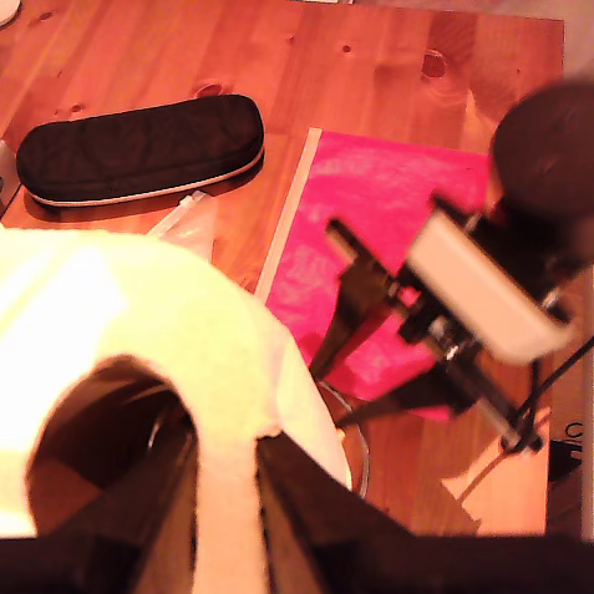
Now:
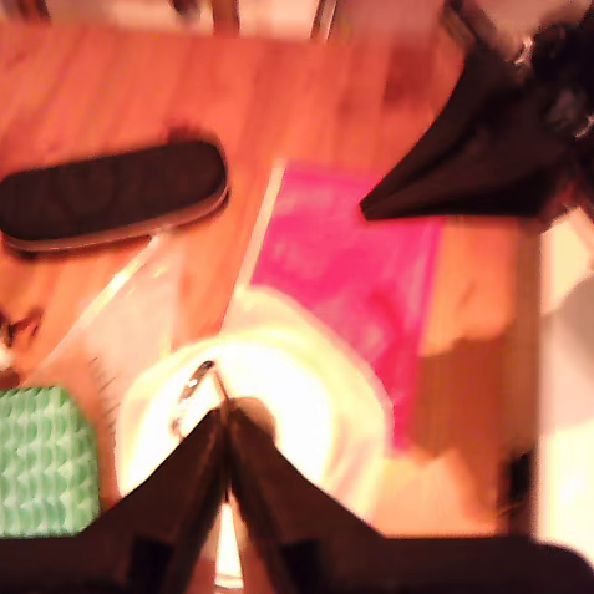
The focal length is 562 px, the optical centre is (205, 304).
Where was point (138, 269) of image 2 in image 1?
[169, 229]
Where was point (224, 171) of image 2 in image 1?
[261, 129]
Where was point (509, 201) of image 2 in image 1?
moved
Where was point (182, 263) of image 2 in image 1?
[214, 224]
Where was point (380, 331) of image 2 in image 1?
hidden
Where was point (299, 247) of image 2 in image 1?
[336, 211]
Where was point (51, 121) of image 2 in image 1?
[78, 78]
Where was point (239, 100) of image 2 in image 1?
[274, 61]
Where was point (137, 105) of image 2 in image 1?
[167, 64]
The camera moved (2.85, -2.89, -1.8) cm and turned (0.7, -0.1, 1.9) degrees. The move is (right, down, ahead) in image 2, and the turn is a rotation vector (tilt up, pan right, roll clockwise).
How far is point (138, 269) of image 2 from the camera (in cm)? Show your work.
Same point in image 1: (169, 229)
Lens distortion: small
Corrected for the turn = (169, 229) rotated by (-0.7, 0.1, -1.9) degrees = (168, 237)
Shift in y = 237 − 269 = -32 px
Pixels from centre = 237 − 304 = -67 px
Depth = (focal length × move down − pixels from centre × move ahead) / shift = (562 × (-2.89) − (-67) × (-1.8)) / (-32) = (-1624.18 − 120.6) / (-32) = -1744.78 / (-32) = 54.5 cm
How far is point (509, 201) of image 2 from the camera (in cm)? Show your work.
Same point in image 1: it moved, so can't triangulate
Depth ≈ 25.9 cm
